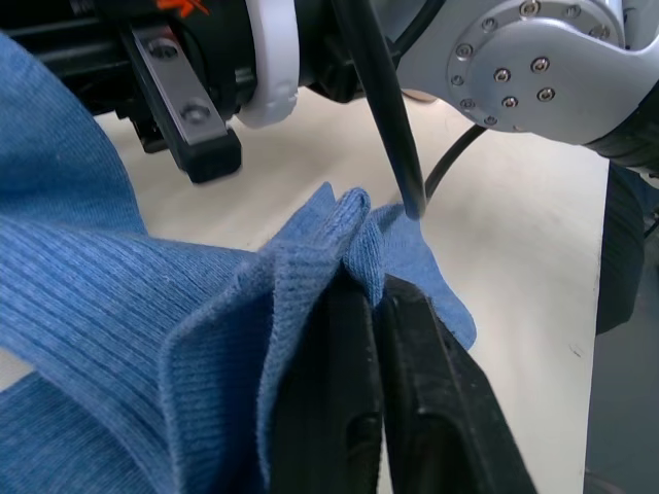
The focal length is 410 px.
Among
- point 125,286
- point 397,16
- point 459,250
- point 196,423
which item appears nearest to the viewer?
point 196,423

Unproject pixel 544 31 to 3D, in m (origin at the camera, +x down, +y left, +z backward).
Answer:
(-0.067, -0.068, -0.126)

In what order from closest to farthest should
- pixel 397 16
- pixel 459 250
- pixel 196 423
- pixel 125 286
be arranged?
1. pixel 196 423
2. pixel 125 286
3. pixel 397 16
4. pixel 459 250

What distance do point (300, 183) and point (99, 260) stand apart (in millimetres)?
144

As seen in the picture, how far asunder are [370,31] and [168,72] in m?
0.047

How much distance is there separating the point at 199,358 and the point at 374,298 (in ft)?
0.104

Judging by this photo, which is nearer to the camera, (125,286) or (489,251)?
(125,286)

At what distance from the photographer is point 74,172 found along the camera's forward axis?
0.106 meters

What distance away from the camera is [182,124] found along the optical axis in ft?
0.289

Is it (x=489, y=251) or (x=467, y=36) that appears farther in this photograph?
(x=489, y=251)

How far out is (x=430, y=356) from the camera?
0.204ft

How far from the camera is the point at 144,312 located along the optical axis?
0.081 metres

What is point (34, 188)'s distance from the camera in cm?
10.4

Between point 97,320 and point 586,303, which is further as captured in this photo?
point 586,303

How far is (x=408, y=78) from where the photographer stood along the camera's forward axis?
151 millimetres

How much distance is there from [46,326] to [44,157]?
1.81 inches

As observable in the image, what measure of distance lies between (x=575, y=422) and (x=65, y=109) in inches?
8.57

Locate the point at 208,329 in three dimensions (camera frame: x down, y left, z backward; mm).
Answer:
(13, 19, -63)

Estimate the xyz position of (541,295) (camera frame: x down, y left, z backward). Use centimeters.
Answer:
(2.8, -12.0, -22.8)

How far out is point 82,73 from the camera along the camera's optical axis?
9.7cm

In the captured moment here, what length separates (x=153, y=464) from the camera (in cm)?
7.6

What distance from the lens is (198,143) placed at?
0.284 ft

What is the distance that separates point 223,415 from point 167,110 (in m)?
0.065
